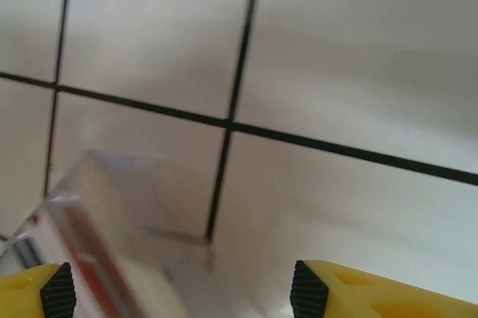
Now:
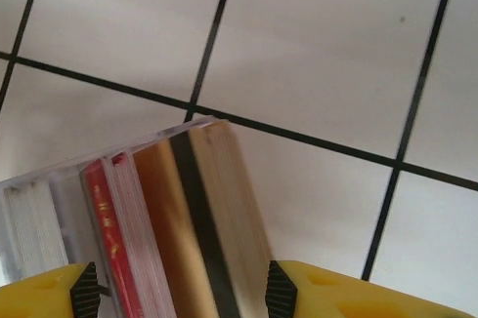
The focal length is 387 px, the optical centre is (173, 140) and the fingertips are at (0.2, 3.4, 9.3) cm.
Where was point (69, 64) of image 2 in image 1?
[99, 86]
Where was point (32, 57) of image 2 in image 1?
[70, 83]
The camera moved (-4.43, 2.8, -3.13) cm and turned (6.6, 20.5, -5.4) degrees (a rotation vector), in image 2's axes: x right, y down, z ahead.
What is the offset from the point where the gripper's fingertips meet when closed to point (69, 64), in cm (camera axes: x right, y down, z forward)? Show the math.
In image 1: (99, 86)
Lens distortion: small
Corrected for the turn = (99, 86) rotated by (-6.6, -20.5, 5.4) degrees = (-56, 112)
Shift in x = -56 − 69 = -125 px
Pixels from centre = -56 − 173 = -229 px
Depth = (focal length × move right − pixels from centre × move ahead) / shift = (387 × (-4.43) − (-229) × (-3.13)) / (-125) = (-1714.41 − 716.77) / (-125) = -2431.18 / (-125) = 19.4 cm
Right of the camera = (x − centre x) × depth / focal length = (69 − 173) × 19.4 / 387 = -5.2 cm
Down from the camera = (y − centre y) × depth / focal length = (64 − 140) × 19.4 / 387 = -3.8 cm
From the fingertips = (right, down, depth) − fingertips = (-5.2, -3.8, 19.4) − (0.2, 3.4, 9.3) = (-5.4, -7.2, 10.1) cm
Between the fingers? no
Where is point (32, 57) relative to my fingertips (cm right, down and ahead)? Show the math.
In image 1: (70, 83)
Lens distortion: small
Corrected for the turn = (70, 83) rotated by (-6.6, -20.5, 5.4) degrees = (-94, 104)
Shift in x = -94 − 32 = -126 px
Pixels from centre = -94 − 173 = -267 px
Depth = (focal length × move right − pixels from centre × move ahead) / shift = (387 × (-4.43) − (-267) × (-3.13)) / (-126) = (-1714.41 − 835.71) / (-126) = -2550.12 / (-126) = 20.2 cm
Right of the camera = (x − centre x) × depth / focal length = (32 − 173) × 20.2 / 387 = -7.4 cm
Down from the camera = (y − centre y) × depth / focal length = (57 − 140) × 20.2 / 387 = -4.3 cm
From the fingertips = (right, down, depth) − fingertips = (-7.4, -4.3, 20.2) − (0.2, 3.4, 9.3) = (-7.6, -7.7, 10.9) cm
Between the fingers? no
